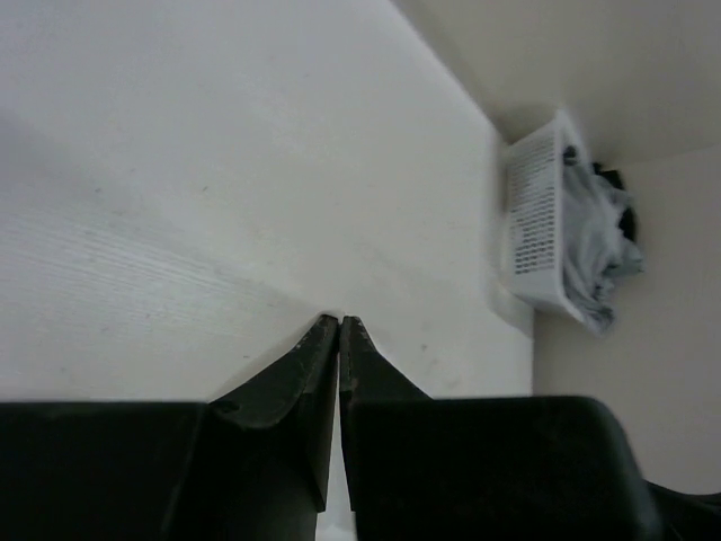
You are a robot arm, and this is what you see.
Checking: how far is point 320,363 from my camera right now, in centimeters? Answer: roughly 10.4 centimeters
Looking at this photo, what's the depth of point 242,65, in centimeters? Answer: roughly 37.9 centimeters
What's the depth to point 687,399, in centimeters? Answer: roughly 70.4 centimeters
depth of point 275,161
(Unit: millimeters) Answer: roughly 398 millimeters
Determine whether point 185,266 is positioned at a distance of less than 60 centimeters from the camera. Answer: yes
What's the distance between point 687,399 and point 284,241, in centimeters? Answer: roughly 71.6 centimeters
